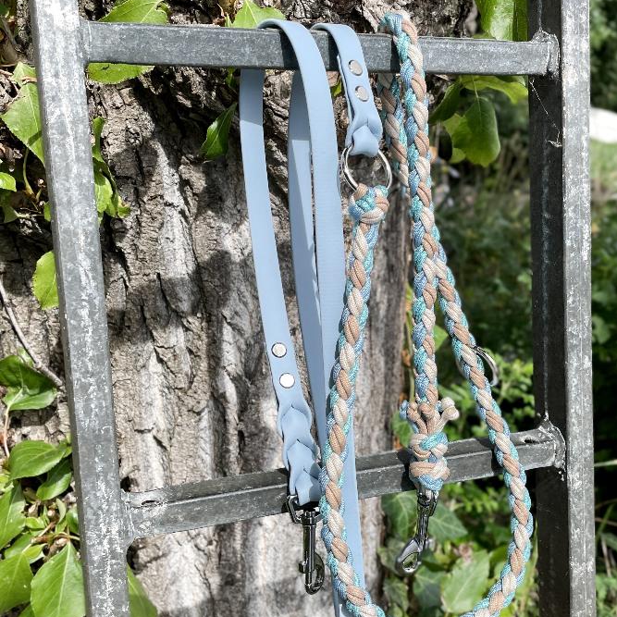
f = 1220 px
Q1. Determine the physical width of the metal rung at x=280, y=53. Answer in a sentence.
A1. I'd estimate 1.0 in.

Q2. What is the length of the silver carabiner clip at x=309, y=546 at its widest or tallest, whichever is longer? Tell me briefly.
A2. Roughly 2.6 in.

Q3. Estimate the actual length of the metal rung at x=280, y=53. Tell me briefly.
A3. Around 11.9 in long.

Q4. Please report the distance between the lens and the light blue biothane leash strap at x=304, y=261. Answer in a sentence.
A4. It's roughly 33.6 in from the lens.

